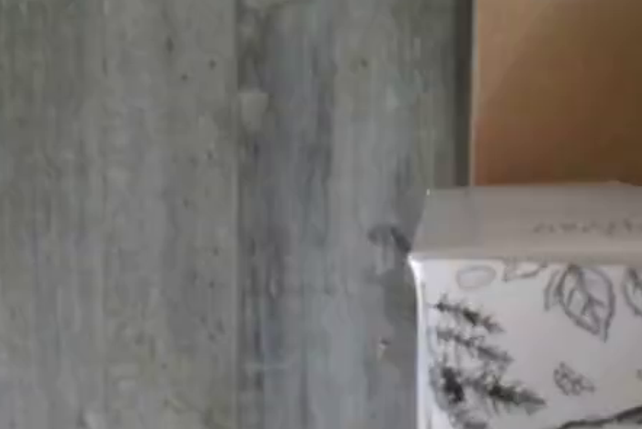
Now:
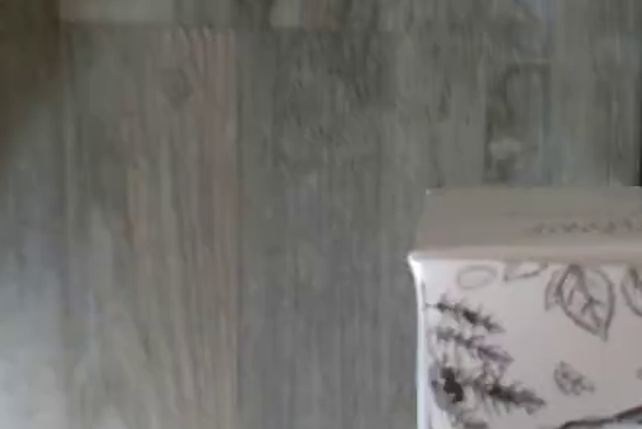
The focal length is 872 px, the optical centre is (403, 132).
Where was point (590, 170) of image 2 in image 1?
[385, 27]
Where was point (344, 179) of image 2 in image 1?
[33, 31]
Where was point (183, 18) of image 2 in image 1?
out of view
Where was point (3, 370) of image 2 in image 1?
out of view
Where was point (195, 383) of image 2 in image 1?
out of view
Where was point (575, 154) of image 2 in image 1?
[364, 4]
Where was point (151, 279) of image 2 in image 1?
out of view
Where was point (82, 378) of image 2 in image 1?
out of view
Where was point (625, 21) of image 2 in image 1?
out of view
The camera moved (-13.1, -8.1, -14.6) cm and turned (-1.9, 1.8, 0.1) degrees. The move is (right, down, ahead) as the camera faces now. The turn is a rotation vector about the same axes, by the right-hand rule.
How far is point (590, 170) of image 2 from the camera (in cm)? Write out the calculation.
In image 1: (385, 27)
Lens distortion: small
With the camera's turn undone = (385, 27) rotated by (1.9, -1.8, -0.1) degrees = (357, -3)
Parallax in x = 357 − 590 = -233 px
Pixels from centre = 357 − 403 = -46 px
Depth = (focal length × move right − pixels from centre × move ahead) / parallax = (872 × (-13.1) − (-46) × (-14.6)) / (-233) = (-11423.2 − 671.6) / (-233) = -12094.8 / (-233) = 51.9 cm
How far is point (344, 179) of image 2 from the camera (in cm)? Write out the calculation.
In image 1: (33, 31)
Lens distortion: small
With the camera's turn undone = (33, 31) rotated by (1.9, -1.8, -0.1) degrees = (-2, 1)
Parallax in x = -2 − 344 = -346 px
Pixels from centre = -2 − 403 = -405 px
Depth = (focal length × move right − pixels from centre × move ahead) / parallax = (872 × (-13.1) − (-405) × (-14.6)) / (-346) = (-11423.2 − 5913) / (-346) = -17336.2 / (-346) = 50.1 cm
